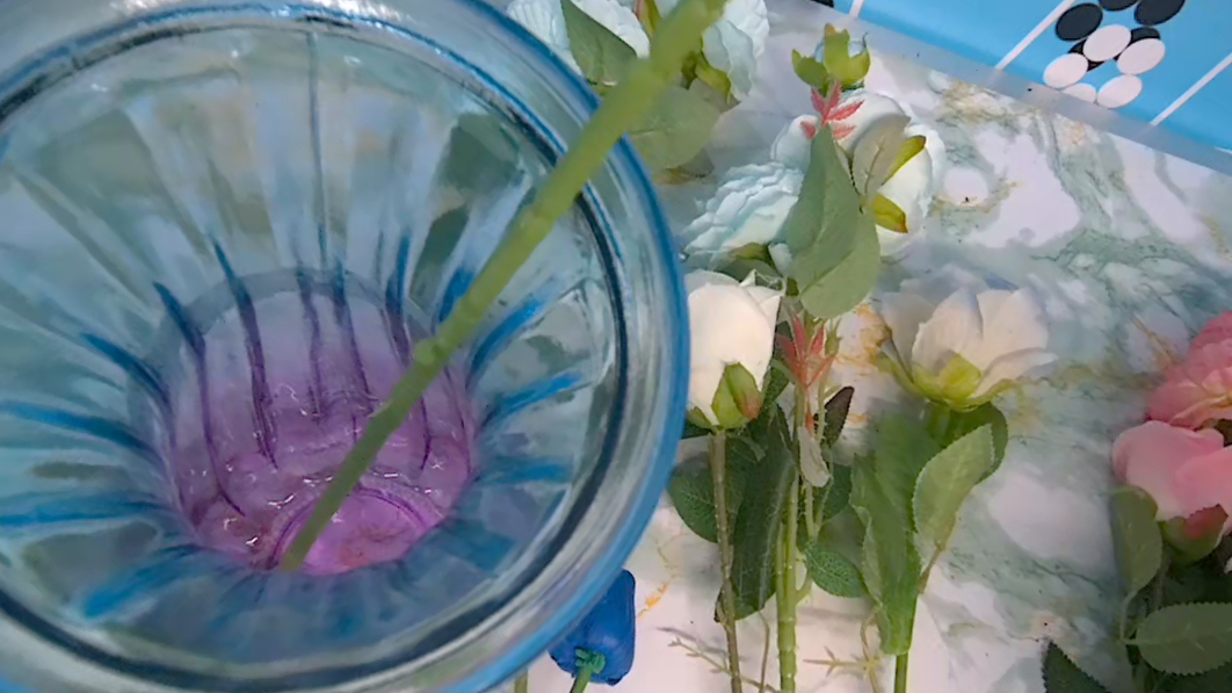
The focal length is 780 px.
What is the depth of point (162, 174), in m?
0.114
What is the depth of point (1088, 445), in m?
0.412
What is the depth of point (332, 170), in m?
0.126
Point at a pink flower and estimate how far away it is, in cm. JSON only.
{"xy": [1230, 380], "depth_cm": 39.0}
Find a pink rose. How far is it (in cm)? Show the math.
Location: (1191, 471)
Opposite edges: (1187, 516), (1203, 429)
Apparent size = √((1203 − 1187)² + (516 − 429)²) = 88 px
Real size ≈ 4.0 cm
Depth = focal length × real size ÷ apparent size = 780 × 4.0 ÷ 88 = 35.5 cm
